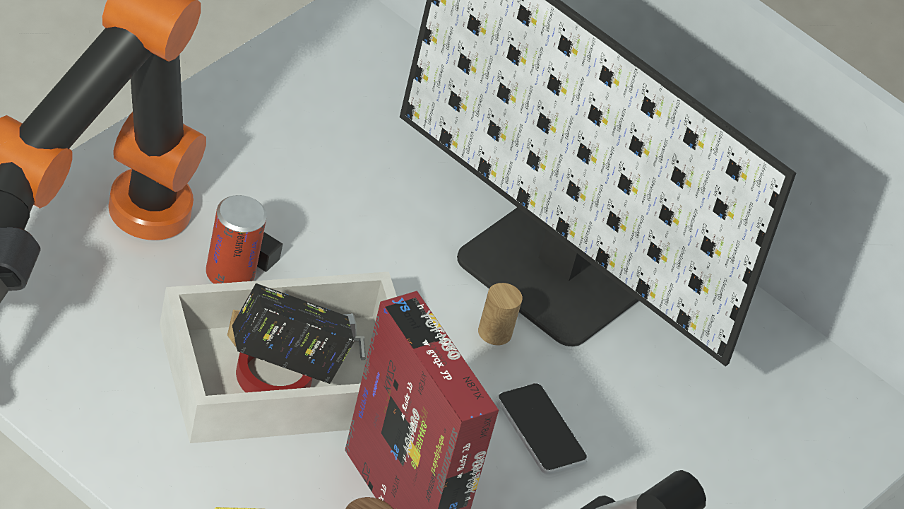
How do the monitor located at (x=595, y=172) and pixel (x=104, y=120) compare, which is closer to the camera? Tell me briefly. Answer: Should be the monitor located at (x=595, y=172).
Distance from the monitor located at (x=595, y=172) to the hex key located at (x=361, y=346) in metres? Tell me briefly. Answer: Just about 0.38 meters.
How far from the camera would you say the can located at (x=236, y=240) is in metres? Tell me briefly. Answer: I'd say 4.58 meters.
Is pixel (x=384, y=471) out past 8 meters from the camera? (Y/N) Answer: N
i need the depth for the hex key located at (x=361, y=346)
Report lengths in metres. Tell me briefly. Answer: Around 4.62 meters.
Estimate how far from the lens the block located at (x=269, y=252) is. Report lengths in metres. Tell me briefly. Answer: The block located at (x=269, y=252) sits about 4.67 meters away.
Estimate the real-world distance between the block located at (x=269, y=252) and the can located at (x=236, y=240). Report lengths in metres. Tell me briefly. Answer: Just about 0.10 meters.
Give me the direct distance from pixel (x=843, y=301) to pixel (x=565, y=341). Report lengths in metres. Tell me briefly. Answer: 0.38 meters or so.
